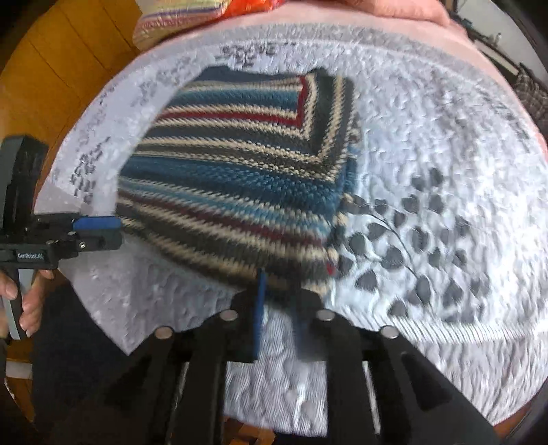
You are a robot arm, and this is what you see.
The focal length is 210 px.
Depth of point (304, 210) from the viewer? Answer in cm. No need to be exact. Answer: Estimated at 15cm.
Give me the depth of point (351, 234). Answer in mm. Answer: The depth is 184mm.
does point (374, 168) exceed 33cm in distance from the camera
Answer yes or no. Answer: no
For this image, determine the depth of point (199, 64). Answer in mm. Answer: About 367mm.
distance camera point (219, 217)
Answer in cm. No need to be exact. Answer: It's roughly 16cm from the lens.
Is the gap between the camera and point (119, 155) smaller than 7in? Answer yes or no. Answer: no
